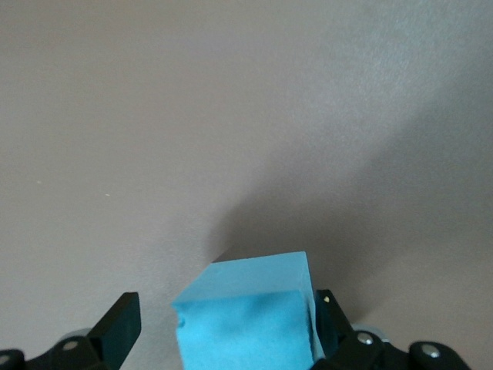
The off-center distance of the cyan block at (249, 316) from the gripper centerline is 1 cm right.
